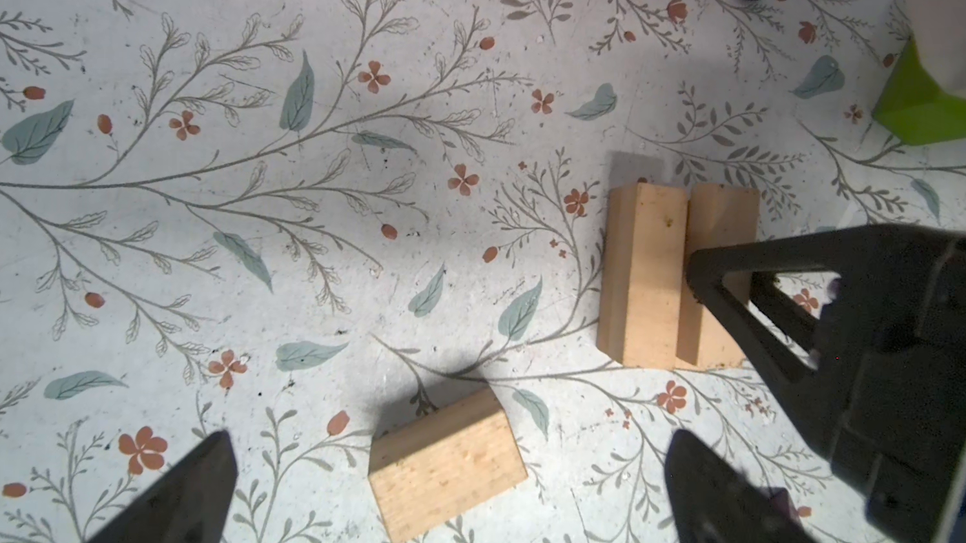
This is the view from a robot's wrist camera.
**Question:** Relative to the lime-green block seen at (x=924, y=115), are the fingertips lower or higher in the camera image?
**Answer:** lower

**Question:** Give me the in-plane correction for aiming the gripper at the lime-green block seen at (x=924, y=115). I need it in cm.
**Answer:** right by 24.6 and up by 2.8

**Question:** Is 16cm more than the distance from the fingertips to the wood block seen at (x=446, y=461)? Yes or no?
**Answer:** yes

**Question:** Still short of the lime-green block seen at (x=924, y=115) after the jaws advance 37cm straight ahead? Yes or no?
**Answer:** no

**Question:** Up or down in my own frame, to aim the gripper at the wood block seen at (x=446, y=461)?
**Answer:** down

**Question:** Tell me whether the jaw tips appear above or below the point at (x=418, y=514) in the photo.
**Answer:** above

